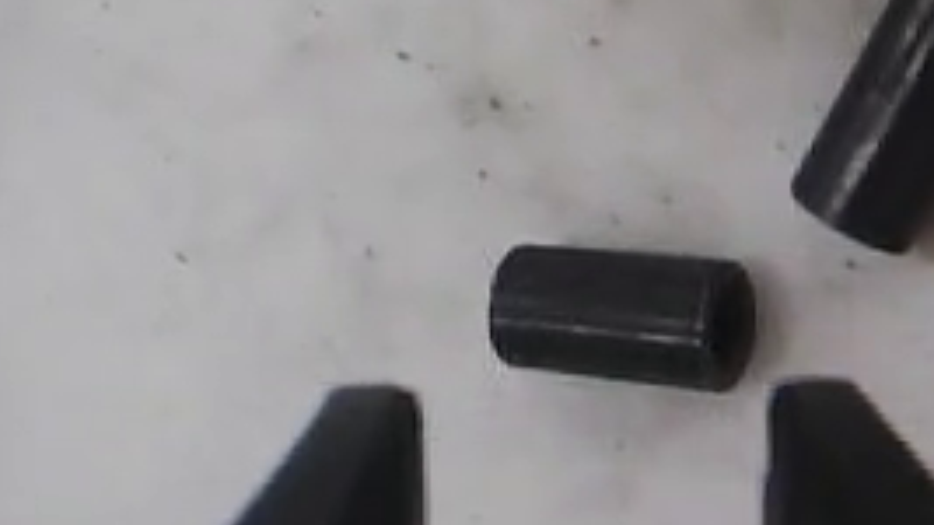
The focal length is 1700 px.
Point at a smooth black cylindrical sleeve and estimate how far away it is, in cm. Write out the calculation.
Location: (638, 316)
Edges: (490, 307), (755, 328)
Size in the image = sqrt((755 - 490)^2 + (328 - 307)^2) = 266 px
Physical size: about 3.7 cm
Depth = focal length * physical size / size in the image = 1700 * 3.7 / 266 = 23.6 cm
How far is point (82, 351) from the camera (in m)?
0.293
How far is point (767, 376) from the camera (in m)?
0.235
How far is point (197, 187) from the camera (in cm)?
28.4
